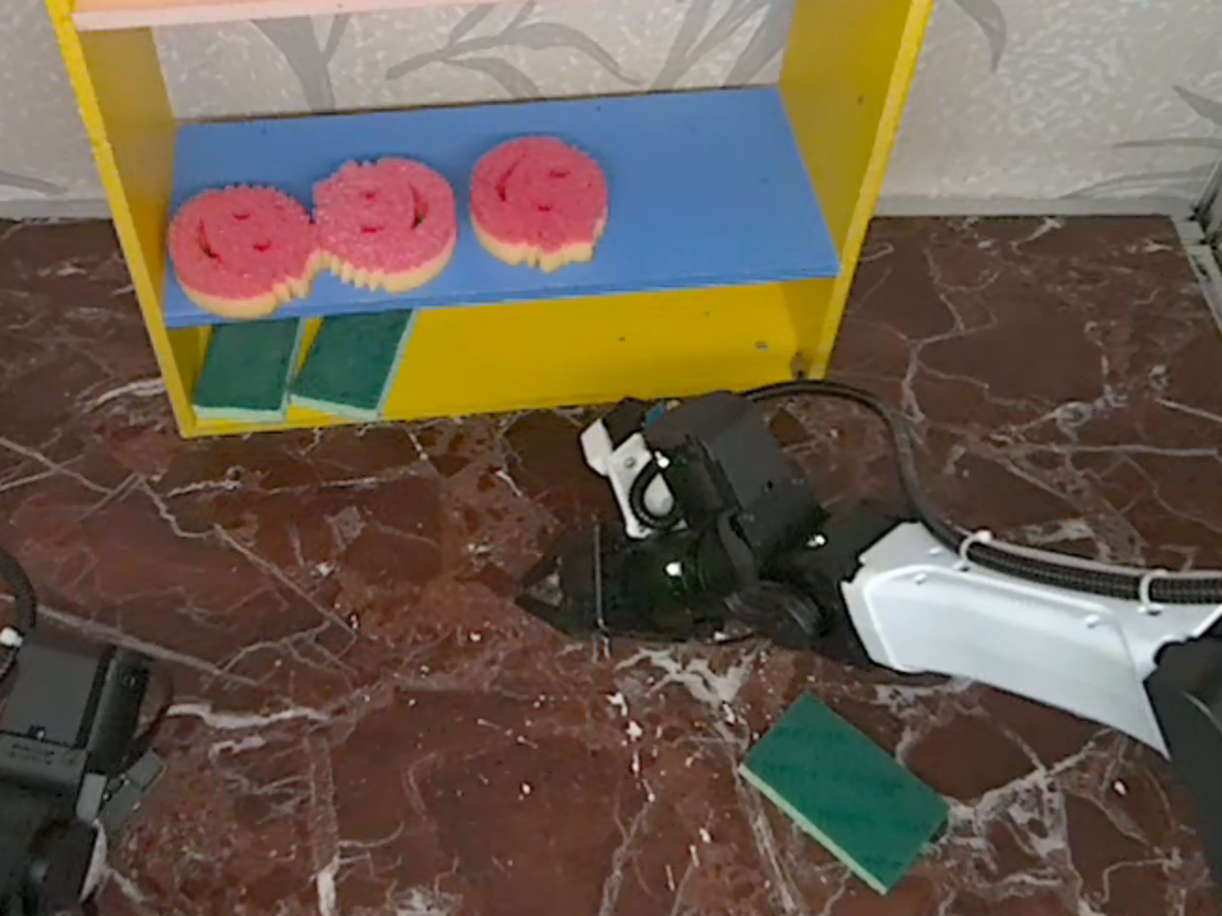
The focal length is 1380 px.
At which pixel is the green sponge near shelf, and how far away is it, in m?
(243, 370), 1.092 m
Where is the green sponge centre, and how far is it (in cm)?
(342, 363), 109.7 cm
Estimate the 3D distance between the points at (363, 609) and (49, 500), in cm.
26.2
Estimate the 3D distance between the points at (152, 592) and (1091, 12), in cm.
87.5
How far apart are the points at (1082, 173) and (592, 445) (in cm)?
64.2
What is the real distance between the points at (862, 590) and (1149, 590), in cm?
14.5
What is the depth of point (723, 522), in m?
0.729
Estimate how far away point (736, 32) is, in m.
1.153
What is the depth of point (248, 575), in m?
1.007
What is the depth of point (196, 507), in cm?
104.6
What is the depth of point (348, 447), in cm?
108.0
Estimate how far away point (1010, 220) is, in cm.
124.7
